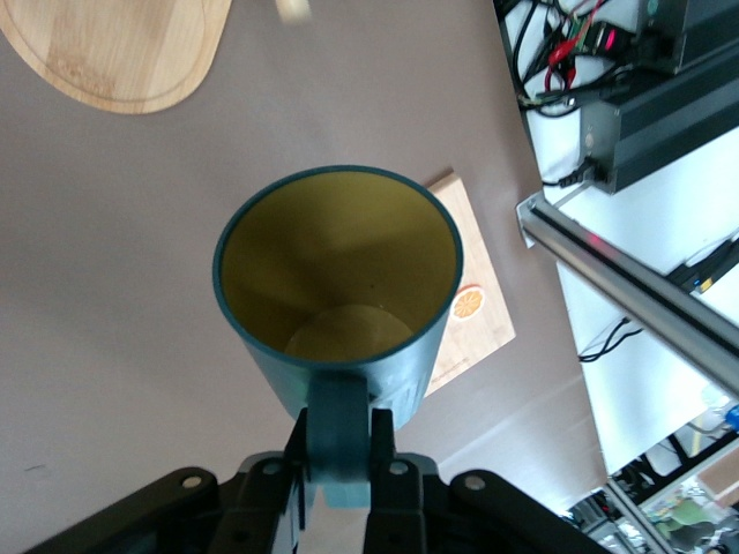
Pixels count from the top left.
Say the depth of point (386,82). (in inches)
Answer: Point (386,82) is at a depth of 16.4 in.
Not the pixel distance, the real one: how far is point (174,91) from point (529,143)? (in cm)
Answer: Point (529,143) lies at a distance from point (174,91) of about 38.3 cm.
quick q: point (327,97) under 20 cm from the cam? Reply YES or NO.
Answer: NO
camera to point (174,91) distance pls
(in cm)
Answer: Point (174,91) has a depth from the camera of 35.0 cm.
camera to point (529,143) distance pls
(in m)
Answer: From the lens, point (529,143) is about 0.525 m away.
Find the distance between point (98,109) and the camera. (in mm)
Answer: Point (98,109) appears at a camera distance of 342 mm.
